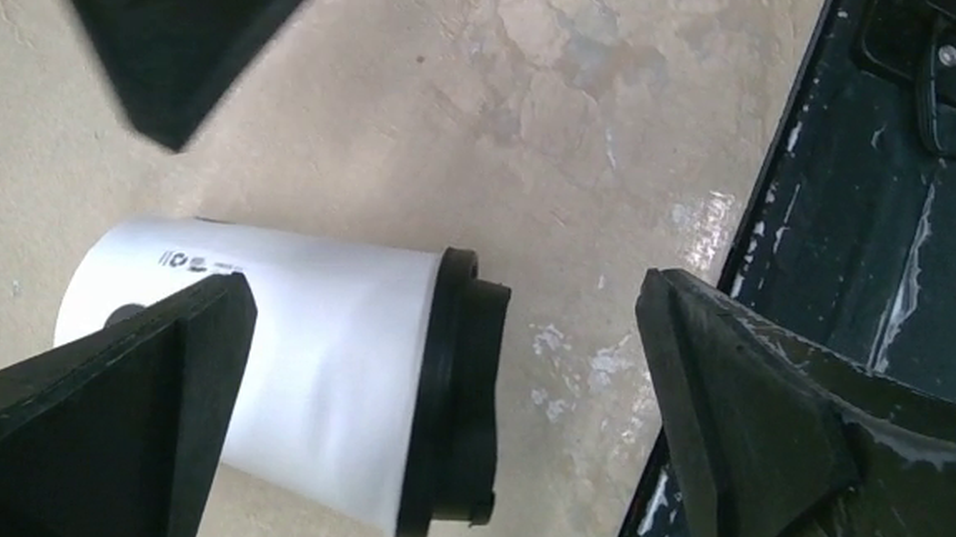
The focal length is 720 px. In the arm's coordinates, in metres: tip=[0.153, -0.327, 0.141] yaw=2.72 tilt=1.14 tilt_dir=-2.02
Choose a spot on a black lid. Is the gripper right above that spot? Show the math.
Black lid: at (448, 482)
Spot straight below the gripper: (446, 311)
Offset right in the picture ≈ 0.001 m
Offset up in the picture ≈ -0.043 m
Picture right, in the arm's axes = (cos(yaw), sin(yaw)) = (cos(2.72), sin(2.72)) = (-0.912, 0.409)
Picture up, in the arm's axes = (-sin(yaw), cos(yaw)) = (-0.409, -0.912)
Move = offset right * picture right + offset up * picture up = 0.001 * (-0.912, 0.409) + (-0.043) * (-0.409, -0.912) = (0.017, 0.040) m
Goal = tip + move = (0.153, -0.327) + (0.017, 0.040) = (0.170, -0.287) m
Length of the move = sqrt(0.017^2 + 0.040^2) = 0.043 m
Lined up (within 0.02 m)? 0.043 >= 0.02, so no
